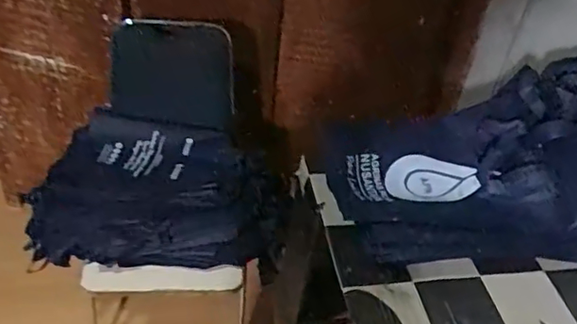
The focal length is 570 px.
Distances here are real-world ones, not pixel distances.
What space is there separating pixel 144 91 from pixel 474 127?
0.906 m

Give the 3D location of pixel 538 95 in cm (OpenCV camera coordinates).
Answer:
(44.1, -11.7, 100.2)

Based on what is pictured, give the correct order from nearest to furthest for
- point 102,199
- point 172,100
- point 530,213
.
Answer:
point 530,213 < point 102,199 < point 172,100

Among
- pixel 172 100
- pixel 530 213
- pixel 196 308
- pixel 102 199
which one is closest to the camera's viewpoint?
pixel 530 213

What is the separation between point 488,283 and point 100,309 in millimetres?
1284

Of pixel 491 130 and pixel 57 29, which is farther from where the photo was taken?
pixel 57 29

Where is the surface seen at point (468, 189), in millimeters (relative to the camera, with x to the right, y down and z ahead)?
(325, 50, 1030)

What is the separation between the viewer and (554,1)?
143.2cm

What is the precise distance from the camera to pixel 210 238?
4.502ft

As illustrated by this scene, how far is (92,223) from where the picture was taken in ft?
4.498

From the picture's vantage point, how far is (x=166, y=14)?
1.384 meters

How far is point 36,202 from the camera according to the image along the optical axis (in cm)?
136.1

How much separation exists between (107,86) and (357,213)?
2.903ft

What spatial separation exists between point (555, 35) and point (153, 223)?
108.0cm

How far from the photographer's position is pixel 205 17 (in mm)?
1469

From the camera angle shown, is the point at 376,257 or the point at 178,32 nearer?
the point at 376,257

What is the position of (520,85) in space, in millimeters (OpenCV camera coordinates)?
(416, -138, 1019)

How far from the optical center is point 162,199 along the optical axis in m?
1.411

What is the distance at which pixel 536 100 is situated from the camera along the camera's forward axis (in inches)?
39.57

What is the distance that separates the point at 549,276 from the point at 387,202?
341 millimetres

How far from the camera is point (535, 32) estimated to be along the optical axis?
1.476 meters

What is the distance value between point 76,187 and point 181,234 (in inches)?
11.18
